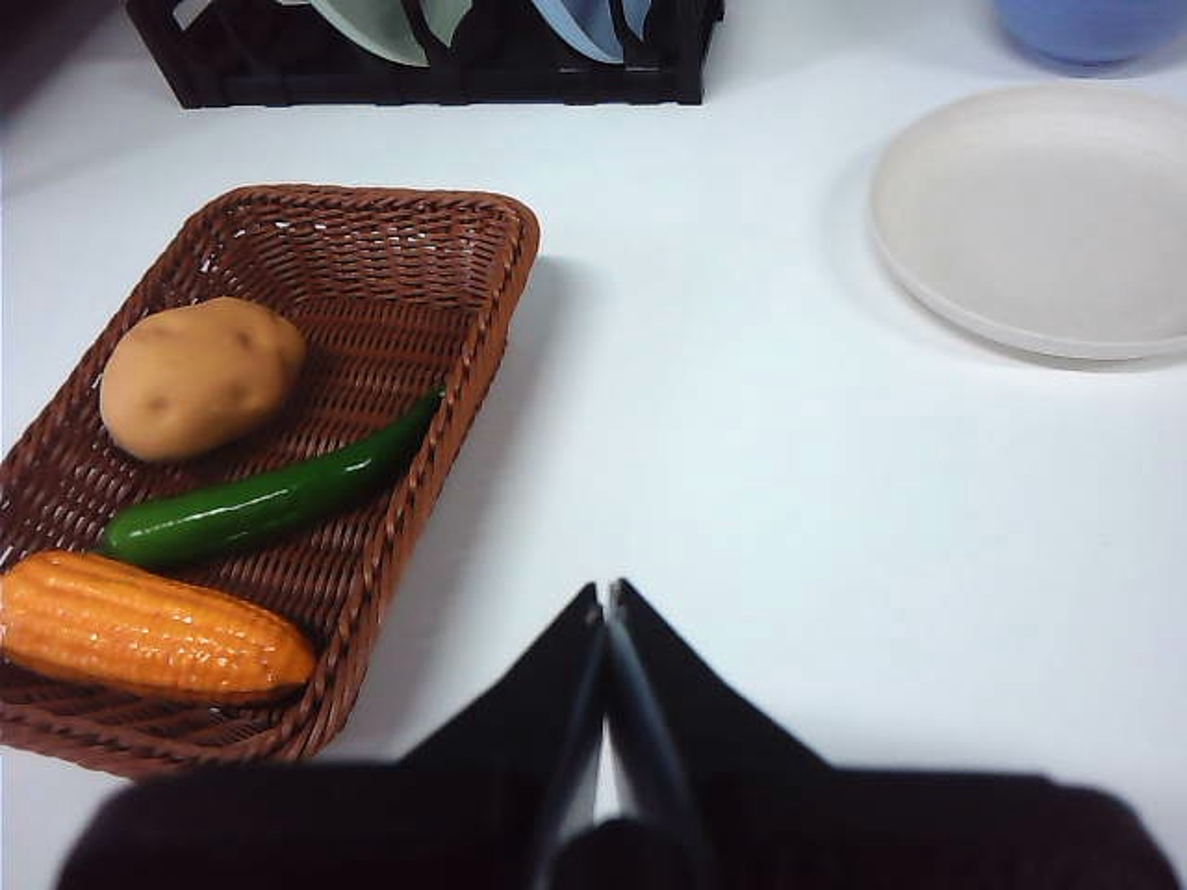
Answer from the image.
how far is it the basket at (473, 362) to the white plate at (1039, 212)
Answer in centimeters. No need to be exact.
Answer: Roughly 31 centimeters.
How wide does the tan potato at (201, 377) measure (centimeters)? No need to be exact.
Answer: Probably around 6 centimeters.
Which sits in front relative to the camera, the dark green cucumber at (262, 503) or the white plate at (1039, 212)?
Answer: The dark green cucumber, it seems.
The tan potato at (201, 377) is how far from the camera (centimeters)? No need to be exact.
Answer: 35 centimeters from the camera.
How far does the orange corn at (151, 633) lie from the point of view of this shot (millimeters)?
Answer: I'd estimate 295 millimeters.
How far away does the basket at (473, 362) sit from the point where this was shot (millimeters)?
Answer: Somewhere near 348 millimeters.
